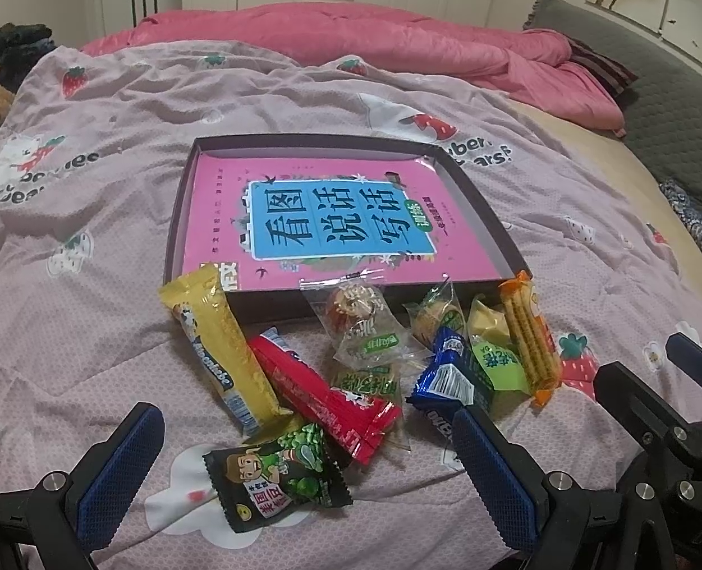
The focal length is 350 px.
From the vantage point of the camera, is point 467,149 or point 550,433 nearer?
point 550,433

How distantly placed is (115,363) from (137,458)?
14.8 centimetres

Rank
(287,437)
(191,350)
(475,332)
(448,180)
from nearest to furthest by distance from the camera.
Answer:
(287,437) < (191,350) < (475,332) < (448,180)

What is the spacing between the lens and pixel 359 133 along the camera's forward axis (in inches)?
18.07

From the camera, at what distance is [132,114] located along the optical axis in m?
0.367

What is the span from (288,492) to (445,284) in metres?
0.176

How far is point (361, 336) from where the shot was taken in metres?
0.191

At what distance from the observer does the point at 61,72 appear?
38.6cm

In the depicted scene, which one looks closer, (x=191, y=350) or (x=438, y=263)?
(x=191, y=350)

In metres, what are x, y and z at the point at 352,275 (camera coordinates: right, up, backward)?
(0.001, 0.008, -0.281)

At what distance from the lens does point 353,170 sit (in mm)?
387

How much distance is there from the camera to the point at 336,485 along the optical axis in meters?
0.166

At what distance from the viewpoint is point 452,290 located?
24.4 cm

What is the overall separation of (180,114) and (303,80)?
23.8 cm

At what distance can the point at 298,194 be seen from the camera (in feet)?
1.112

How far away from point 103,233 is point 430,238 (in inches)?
12.28

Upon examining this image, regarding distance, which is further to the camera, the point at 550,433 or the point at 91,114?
the point at 91,114

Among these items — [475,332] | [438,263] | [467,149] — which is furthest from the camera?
[467,149]

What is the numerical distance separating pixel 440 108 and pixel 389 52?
0.281m

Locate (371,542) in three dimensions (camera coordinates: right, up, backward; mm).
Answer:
(17, -151, -163)

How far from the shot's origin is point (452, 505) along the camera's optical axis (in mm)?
182

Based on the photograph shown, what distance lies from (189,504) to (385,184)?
1.162 ft

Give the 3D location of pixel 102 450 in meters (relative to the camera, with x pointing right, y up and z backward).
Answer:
(-0.064, -0.043, -0.066)
